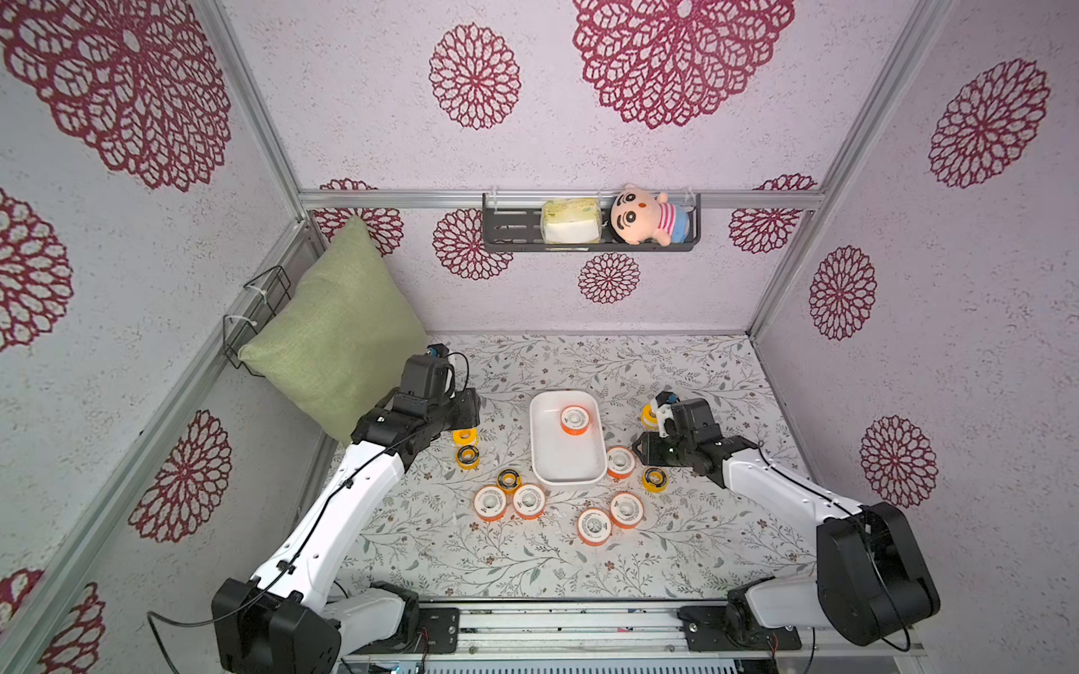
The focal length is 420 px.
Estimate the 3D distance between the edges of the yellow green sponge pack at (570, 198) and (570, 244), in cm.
10.1
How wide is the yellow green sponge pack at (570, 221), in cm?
13.6
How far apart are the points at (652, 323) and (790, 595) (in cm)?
85.2
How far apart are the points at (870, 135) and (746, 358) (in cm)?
56.0
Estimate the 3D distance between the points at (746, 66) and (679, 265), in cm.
44.9
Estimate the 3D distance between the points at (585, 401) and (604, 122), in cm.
60.0
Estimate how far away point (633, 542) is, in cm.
86.1
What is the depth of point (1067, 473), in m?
0.540
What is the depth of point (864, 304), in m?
0.873
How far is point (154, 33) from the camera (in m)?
0.611
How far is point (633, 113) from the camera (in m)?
0.835
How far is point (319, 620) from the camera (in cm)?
40.6
